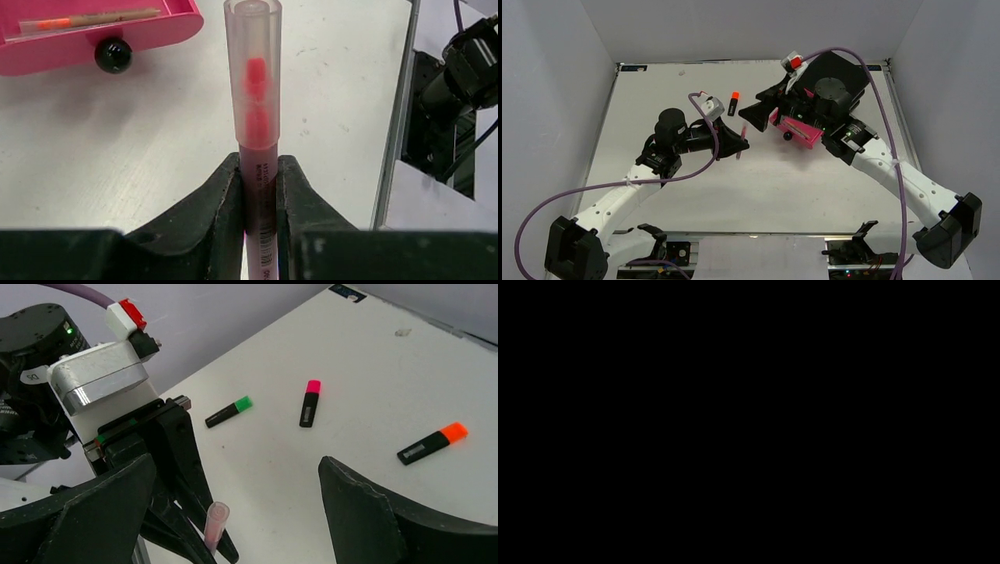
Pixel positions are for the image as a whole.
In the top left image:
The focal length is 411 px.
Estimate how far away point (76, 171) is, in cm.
35.6
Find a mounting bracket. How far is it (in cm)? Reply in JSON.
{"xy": [441, 115], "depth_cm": 52.7}
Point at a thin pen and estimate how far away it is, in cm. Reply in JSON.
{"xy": [88, 21], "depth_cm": 35.1}
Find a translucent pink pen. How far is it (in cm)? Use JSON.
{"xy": [252, 115], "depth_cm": 10.2}
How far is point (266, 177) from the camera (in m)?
0.117
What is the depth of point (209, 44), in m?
0.484
